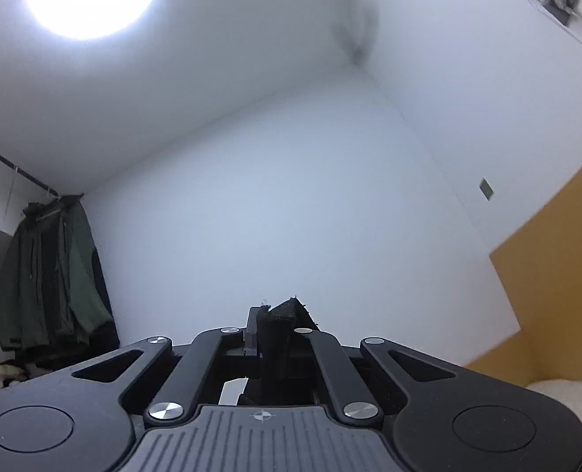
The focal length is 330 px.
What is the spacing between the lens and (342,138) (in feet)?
4.386

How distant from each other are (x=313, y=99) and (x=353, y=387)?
1.482m

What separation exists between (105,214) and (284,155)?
0.939m

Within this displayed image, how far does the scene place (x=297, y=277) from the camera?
4.145 feet

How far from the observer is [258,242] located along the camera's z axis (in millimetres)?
1310

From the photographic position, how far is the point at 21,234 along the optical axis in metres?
1.188

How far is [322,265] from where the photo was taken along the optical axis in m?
1.259

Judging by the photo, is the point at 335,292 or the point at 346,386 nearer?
the point at 346,386

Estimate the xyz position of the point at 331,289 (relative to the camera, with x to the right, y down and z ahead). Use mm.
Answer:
(158, 208, 1236)

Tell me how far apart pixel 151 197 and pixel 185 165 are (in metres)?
0.223

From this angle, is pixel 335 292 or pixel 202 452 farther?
pixel 335 292

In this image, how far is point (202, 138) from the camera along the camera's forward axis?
1.422m

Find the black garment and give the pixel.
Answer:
(281, 315)

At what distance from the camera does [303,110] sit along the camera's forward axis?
4.543 feet

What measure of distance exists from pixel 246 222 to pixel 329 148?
0.469m

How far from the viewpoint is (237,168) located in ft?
4.511

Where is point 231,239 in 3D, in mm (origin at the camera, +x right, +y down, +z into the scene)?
(-246, 15, 1328)

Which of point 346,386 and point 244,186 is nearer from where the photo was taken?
point 346,386
